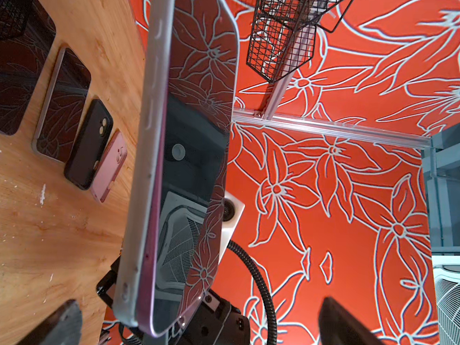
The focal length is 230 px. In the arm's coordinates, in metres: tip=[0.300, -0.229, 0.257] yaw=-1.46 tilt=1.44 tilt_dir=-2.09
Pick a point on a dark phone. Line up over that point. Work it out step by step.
Dark phone: pixel (90, 144)
Going straight down, the gripper lands at: (162, 306)
Gap right in the picture ≈ 0.220 m (measured in the arm's xy plane; from this camera angle, the point appears left of the landing spot)
Gap up in the picture ≈ -0.246 m (measured in the arm's xy plane; from this camera angle, the point appears above the landing spot)
Picture right, in the arm's axes = (cos(yaw), sin(yaw)) = (cos(-1.46), sin(-1.46)) = (0.111, -0.994)
Picture up, in the arm's axes = (-sin(yaw), cos(yaw)) = (0.994, 0.111)
Move = gap right × picture right + gap up × picture up = 0.220 × (0.111, -0.994) + (-0.246) × (0.994, 0.111) = (-0.220, -0.246) m
Target = tip + move = (0.300, -0.229) + (-0.220, -0.246) = (0.080, -0.475) m
Distance to move = √((-0.220)² + (-0.246)²) = 0.330 m
Lined up before the move (within 0.02 m)? 0.330 ≥ 0.02, so no
